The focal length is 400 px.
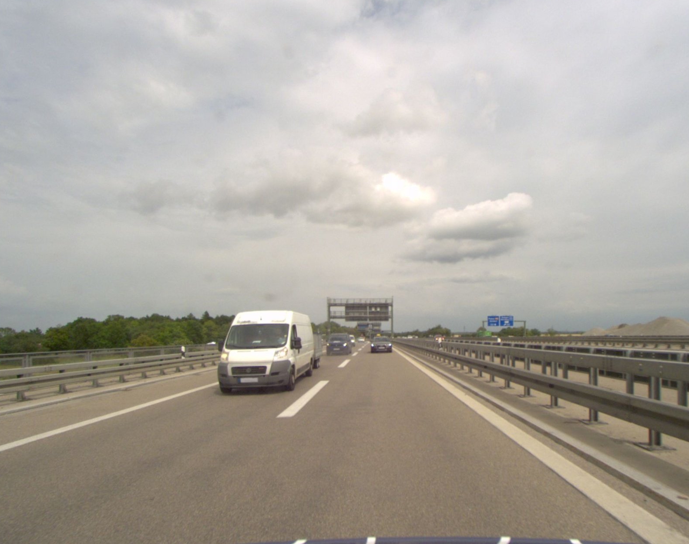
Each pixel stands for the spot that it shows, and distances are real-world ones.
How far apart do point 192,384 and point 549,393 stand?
12.7 m

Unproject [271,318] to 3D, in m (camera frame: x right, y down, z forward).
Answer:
(-2.21, 1.46, 12.33)

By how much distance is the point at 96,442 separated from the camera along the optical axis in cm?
658

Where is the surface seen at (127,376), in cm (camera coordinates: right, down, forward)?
(-745, 366, 1386)

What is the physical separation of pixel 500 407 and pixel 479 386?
3182 mm

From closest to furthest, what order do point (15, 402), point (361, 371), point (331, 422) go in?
1. point (331, 422)
2. point (15, 402)
3. point (361, 371)

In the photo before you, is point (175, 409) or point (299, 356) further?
point (299, 356)

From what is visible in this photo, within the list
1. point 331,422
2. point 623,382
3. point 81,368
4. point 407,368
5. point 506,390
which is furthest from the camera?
point 407,368

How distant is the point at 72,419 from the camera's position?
8.73 metres

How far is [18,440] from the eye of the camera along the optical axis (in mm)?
6909

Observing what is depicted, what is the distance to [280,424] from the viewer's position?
731 centimetres

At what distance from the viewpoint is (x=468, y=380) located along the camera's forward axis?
40.9 ft

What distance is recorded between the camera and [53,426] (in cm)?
804

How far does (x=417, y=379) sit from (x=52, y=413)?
34.6 ft

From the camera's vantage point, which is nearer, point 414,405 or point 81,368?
point 414,405

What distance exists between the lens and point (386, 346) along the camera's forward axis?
3597 cm

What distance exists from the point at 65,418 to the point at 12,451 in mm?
2884

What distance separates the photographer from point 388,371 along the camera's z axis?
690 inches

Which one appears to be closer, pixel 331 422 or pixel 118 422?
pixel 331 422

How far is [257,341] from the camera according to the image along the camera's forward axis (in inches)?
498

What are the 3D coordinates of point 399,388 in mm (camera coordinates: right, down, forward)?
(1706, 3562, 11621)

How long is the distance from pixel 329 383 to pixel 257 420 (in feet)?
19.1

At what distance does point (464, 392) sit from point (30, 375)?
1136 cm
